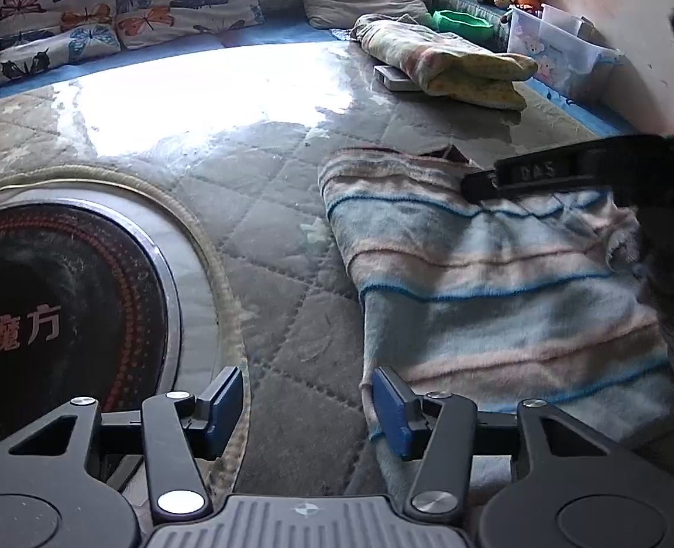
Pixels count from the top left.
The distance from the camera to point 108,85 is 14.6 inches.
The distance from the camera to point 49,44 is 44.5 inches.
The distance from the camera to point 387,291 is 7.7 inches.
The distance from the camera to point 487,318 is 7.8 inches.
The distance from the camera to point 173,10 is 53.7 inches.
